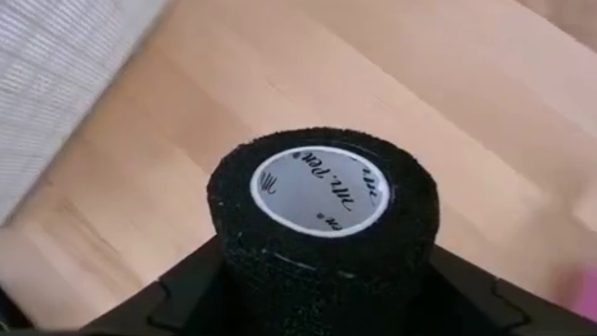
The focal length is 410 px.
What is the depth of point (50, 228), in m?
0.324
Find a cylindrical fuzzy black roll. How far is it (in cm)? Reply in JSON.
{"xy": [322, 196], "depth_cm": 10.3}
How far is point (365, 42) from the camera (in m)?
0.288
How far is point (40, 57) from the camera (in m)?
0.243
